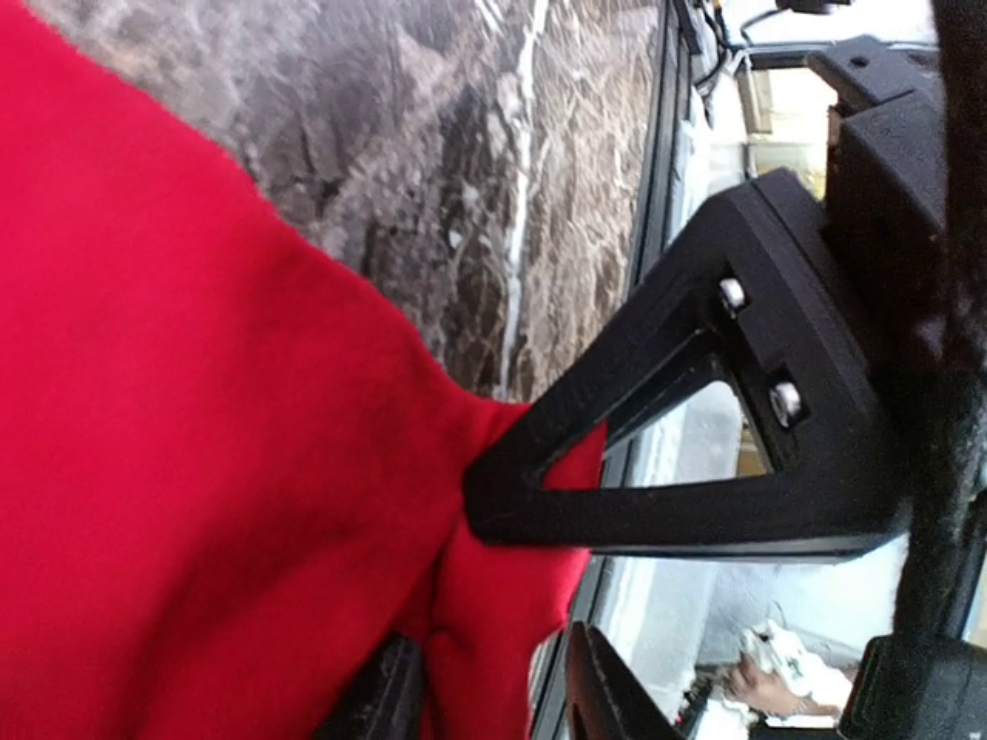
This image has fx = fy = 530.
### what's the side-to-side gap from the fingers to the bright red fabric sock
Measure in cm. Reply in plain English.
The left/right displacement of the bright red fabric sock relative to the tool tip is 3.2 centimeters to the left.

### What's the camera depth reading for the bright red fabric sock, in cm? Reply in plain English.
Seen from the camera, the bright red fabric sock lies at a depth of 5.9 centimeters.

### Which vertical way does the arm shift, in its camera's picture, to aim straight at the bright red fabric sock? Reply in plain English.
The gripper, to aim squarely at the bright red fabric sock, must move in the image up.

